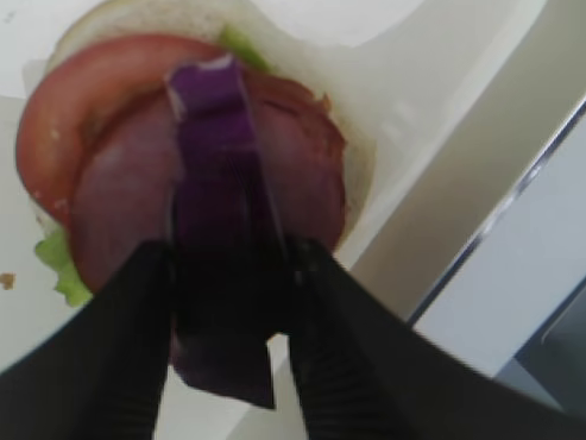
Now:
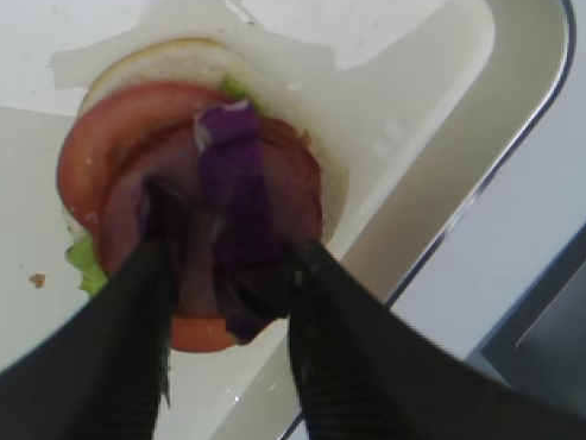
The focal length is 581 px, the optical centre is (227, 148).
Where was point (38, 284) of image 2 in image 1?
[7, 285]
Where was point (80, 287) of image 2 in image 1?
[55, 288]
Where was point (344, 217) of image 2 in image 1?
[368, 201]
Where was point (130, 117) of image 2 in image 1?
[104, 78]
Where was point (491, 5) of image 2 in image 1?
out of view
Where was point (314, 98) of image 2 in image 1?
[333, 57]
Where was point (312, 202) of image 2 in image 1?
[334, 183]
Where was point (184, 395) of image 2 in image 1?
[183, 410]
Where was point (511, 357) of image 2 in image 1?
[539, 351]
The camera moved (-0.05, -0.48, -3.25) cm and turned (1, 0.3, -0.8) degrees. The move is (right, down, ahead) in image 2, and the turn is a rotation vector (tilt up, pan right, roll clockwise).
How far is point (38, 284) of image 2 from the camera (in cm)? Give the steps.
Same point in image 1: (7, 285)
Lens distortion: small
Without the rotation = (7, 285) rotated by (-1, -0.3, 0.8) degrees = (1, 293)
Parallax in x = 1 − 38 = -37 px
Pixels from centre = 1 − 227 = -226 px
Depth = (focal length × move right − pixels from centre × move ahead) / parallax = (581 × (-0.05) − (-226) × (-3.25)) / (-37) = (-29.05 − 734.5) / (-37) = -763.55 / (-37) = 20.6 cm
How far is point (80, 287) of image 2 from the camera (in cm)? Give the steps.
Same point in image 1: (55, 288)
Lens distortion: small
Without the rotation = (55, 288) rotated by (-1, -0.3, 0.8) degrees = (49, 297)
Parallax in x = 49 − 80 = -31 px
Pixels from centre = 49 − 227 = -178 px
Depth = (focal length × move right − pixels from centre × move ahead) / parallax = (581 × (-0.05) − (-178) × (-3.25)) / (-31) = (-29.05 − 578.5) / (-31) = -607.55 / (-31) = 19.6 cm
